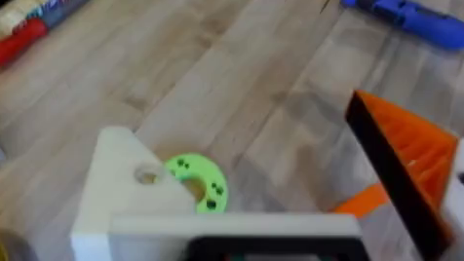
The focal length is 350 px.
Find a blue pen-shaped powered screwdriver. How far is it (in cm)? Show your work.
Pixel: (430, 23)
Edge pixels: (406, 31), (417, 4)
Apparent span = √((417 - 406)² + (31 - 4)²) = 29 px
Real span ≈ 4.7 cm
Depth = focal length · real span / apparent span = 350 · 4.7 / 29 = 56.7 cm
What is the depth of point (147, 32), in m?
0.572
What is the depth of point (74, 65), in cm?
53.1
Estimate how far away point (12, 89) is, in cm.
50.5
